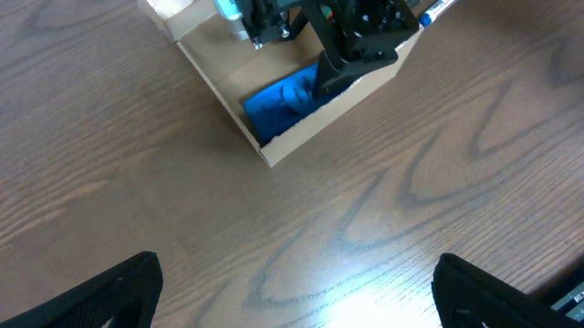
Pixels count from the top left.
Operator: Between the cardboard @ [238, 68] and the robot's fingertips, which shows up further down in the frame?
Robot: The robot's fingertips are further down in the frame.
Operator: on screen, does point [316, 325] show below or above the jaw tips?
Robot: Point [316, 325] appears below the jaw tips in the photo.
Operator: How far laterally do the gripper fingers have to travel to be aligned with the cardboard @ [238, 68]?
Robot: Close to 7.1 cm left.
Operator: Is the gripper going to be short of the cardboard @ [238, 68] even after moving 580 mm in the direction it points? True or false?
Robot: false
